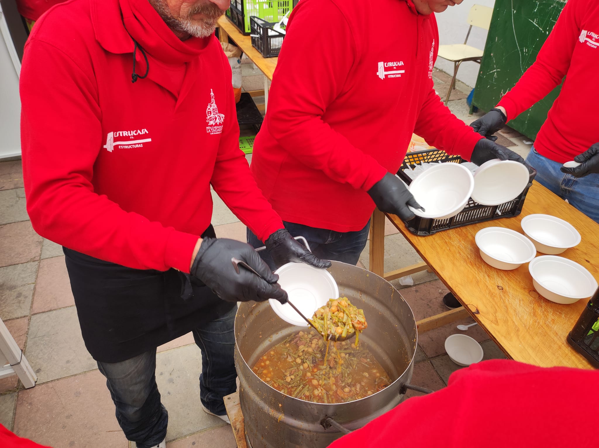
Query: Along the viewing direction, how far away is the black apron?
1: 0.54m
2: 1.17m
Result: 2: 1.17m
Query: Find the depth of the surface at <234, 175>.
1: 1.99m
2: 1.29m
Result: 2: 1.29m
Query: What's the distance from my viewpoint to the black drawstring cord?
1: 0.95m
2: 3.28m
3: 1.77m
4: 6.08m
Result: 1: 0.95m
